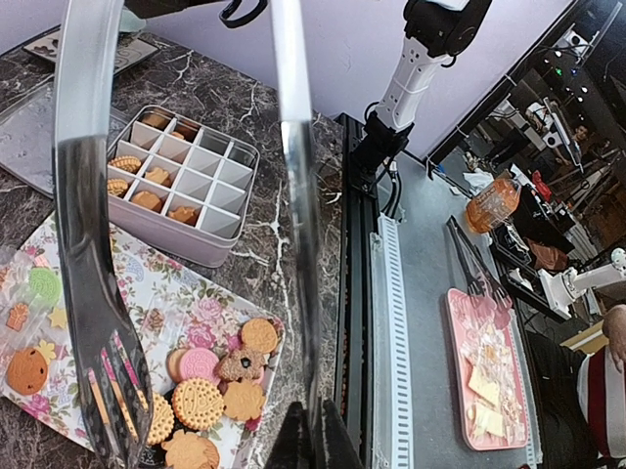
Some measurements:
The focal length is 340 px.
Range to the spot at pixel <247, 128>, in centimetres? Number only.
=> 59
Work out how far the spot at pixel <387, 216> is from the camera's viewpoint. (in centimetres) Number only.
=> 65
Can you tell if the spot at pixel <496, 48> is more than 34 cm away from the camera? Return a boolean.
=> True
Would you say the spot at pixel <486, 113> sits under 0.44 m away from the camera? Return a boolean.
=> False
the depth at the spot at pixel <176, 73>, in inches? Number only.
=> 23
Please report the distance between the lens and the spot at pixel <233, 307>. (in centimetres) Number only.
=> 36
